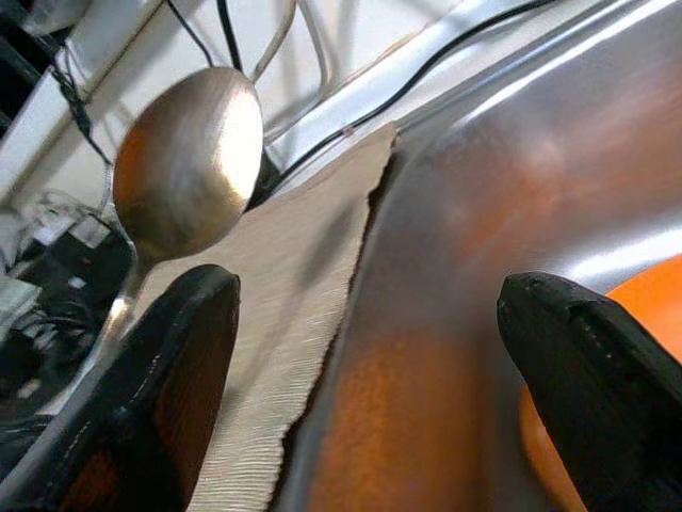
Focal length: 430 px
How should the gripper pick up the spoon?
Grip it firmly by its handle.
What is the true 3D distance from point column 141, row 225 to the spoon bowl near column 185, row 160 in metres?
~0.026 m
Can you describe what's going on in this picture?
Two dark gripper fingers reach in from the lower edges, with a metal spoon standing out near the left one. A shiny metal basin fills the right side, with something bright orange inside it, and a piece of brown cardboard lies beside it. Loose cables and a dark, cluttered area are visible in the background.
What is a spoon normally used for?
Eating, stirring or scooping food.
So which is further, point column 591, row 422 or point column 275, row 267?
point column 275, row 267
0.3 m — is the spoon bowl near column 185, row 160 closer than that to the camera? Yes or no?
yes
